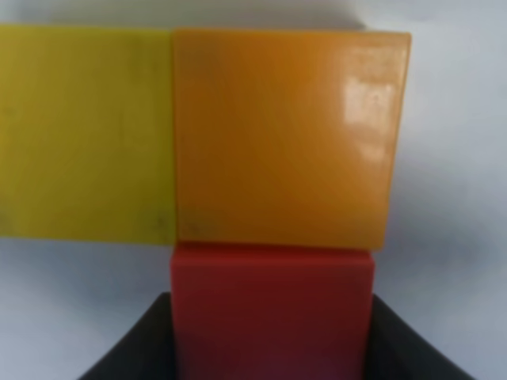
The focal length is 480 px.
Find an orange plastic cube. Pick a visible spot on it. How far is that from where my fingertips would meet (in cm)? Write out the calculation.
Where the fingertips would meet: at (271, 310), depth ≈ 12.4 cm
Orange plastic cube: at (287, 115), depth ≈ 9.1 cm
Forward = object depth − fingertip depth = 9.1 − 12.4 = -3.3 cm
Right of the fingertips ≈ 0.2 cm
Down from the fingertips ≈ -4.5 cm
Total distance = √(forward² + right² + down²) = √((-3.3)² + 0.2² + (-4.5)²) = 5.6 cm
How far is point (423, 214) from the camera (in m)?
0.14
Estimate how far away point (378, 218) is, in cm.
9.7
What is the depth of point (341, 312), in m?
0.10
